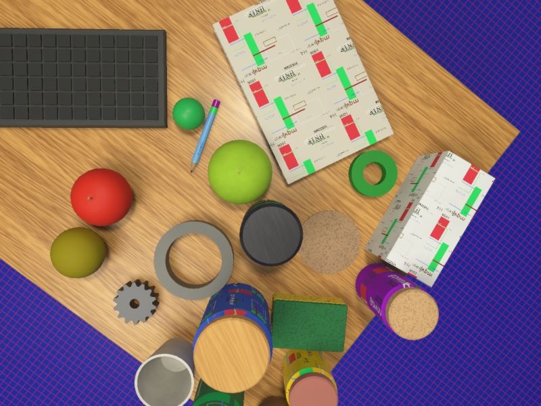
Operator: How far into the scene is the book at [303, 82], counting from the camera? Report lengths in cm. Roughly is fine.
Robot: 56 cm
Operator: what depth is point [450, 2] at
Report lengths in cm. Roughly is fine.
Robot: 132 cm
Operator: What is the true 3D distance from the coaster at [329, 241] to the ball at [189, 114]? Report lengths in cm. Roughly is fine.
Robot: 26 cm
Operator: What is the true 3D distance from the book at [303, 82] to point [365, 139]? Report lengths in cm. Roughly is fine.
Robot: 11 cm
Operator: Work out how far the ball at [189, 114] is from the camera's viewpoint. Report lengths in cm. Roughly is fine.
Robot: 53 cm
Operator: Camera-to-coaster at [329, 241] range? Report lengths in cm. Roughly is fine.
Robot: 58 cm
